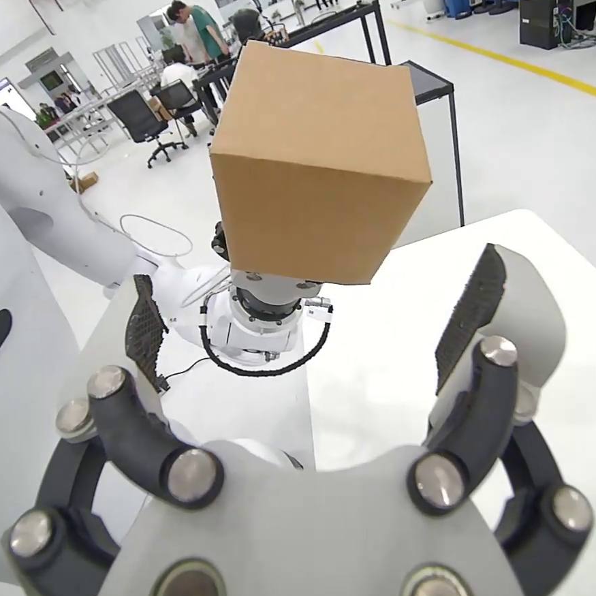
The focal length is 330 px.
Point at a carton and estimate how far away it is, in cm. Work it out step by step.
Location: (315, 178)
Edges: (210, 149), (430, 185)
Apparent size = √((430 - 210)² + (185 - 149)²) = 223 px
Physical size ≈ 8.0 cm
Depth = focal length × physical size / apparent size = 330 × 8.0 / 223 = 11.8 cm
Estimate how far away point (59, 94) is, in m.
4.90
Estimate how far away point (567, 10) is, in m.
2.91
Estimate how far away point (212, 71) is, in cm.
139.0
